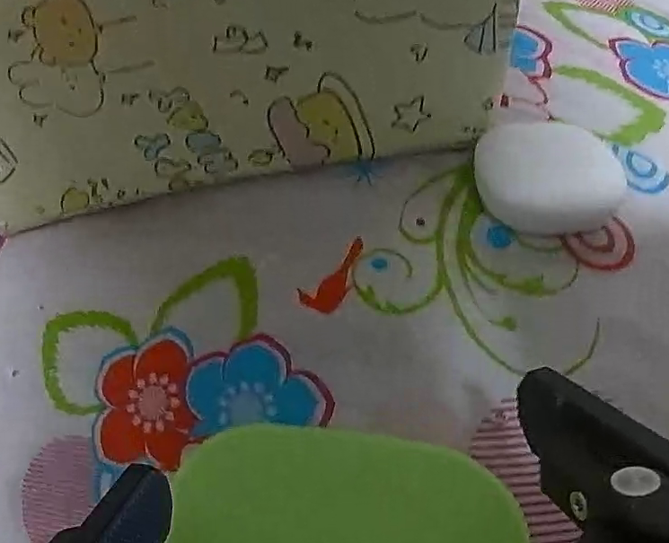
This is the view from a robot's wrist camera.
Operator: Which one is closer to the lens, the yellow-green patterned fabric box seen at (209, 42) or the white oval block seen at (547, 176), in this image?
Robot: The yellow-green patterned fabric box
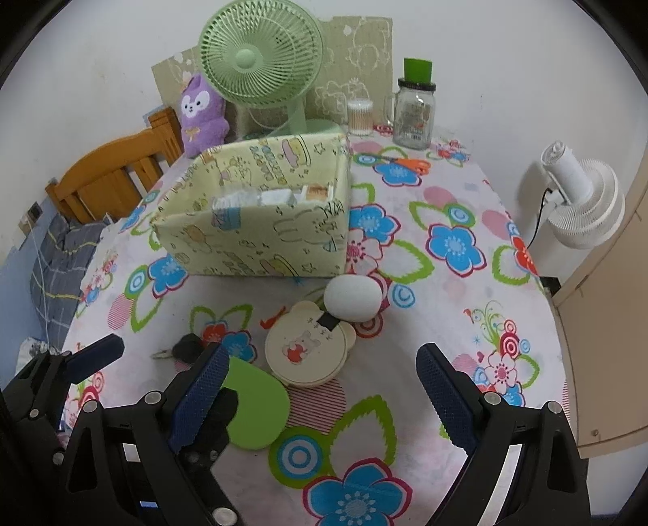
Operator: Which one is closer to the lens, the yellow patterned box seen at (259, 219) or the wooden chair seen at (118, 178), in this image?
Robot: The yellow patterned box
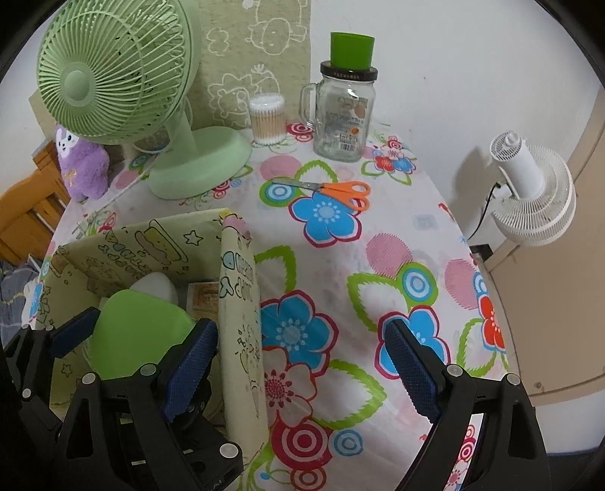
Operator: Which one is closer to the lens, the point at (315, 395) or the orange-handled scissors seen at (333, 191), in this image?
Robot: The point at (315, 395)
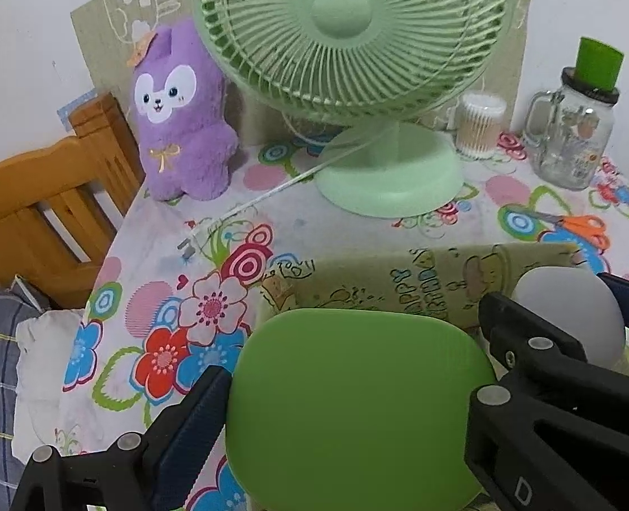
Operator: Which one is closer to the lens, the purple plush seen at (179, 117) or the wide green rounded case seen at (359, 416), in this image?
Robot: The wide green rounded case
